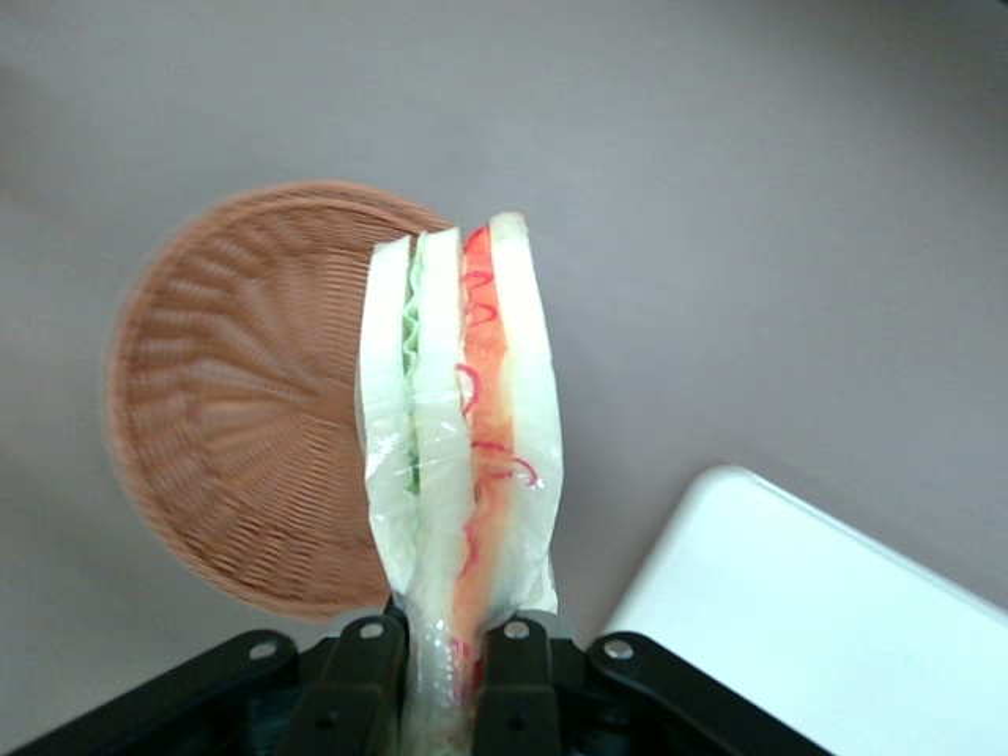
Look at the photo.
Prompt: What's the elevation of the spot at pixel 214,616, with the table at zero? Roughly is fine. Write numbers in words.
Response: Zero centimetres.

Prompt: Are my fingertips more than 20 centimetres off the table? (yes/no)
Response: Yes.

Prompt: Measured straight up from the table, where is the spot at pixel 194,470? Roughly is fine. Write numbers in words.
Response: Two centimetres.

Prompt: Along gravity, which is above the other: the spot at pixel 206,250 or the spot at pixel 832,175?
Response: The spot at pixel 206,250.

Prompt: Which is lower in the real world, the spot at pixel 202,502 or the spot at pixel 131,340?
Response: The spot at pixel 202,502.

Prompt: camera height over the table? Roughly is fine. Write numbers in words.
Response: Forty-five centimetres.

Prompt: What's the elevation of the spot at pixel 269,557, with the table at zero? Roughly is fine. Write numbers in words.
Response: Three centimetres.

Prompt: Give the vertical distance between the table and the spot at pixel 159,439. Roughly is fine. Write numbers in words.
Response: Three centimetres.

